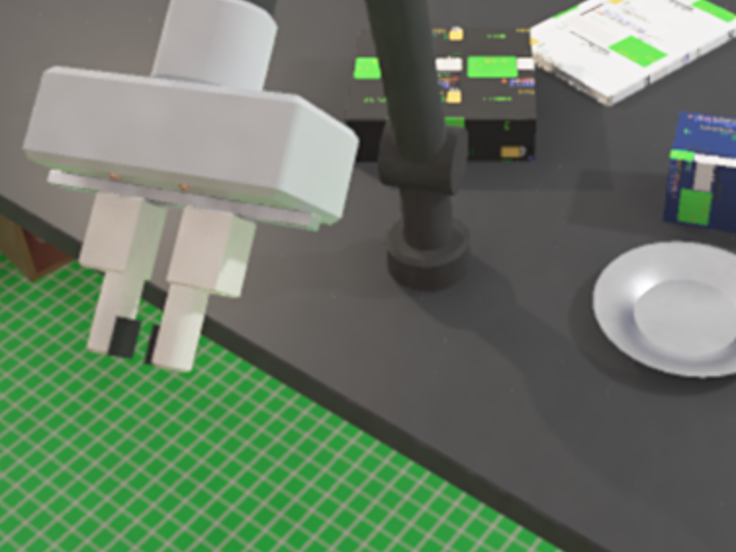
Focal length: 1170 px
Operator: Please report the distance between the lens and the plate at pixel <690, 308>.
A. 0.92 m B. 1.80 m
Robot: A.
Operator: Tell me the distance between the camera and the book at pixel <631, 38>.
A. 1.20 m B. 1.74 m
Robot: A.
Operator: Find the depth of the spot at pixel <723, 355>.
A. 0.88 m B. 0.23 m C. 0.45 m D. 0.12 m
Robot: A.
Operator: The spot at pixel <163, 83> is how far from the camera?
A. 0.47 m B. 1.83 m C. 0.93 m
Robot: A.
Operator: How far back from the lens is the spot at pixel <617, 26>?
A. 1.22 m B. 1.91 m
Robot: A.
